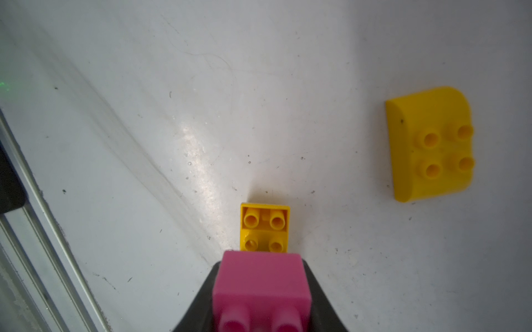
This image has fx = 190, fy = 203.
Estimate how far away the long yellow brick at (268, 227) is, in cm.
12.7
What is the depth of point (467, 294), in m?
0.137
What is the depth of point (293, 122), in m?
0.123
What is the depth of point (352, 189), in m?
0.129
